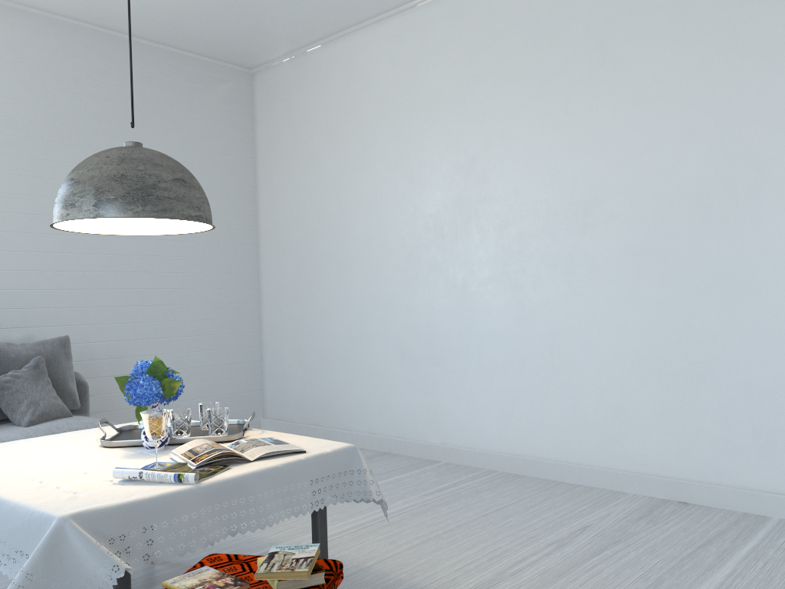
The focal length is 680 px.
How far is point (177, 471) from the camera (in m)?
2.24
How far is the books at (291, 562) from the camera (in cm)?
176.3
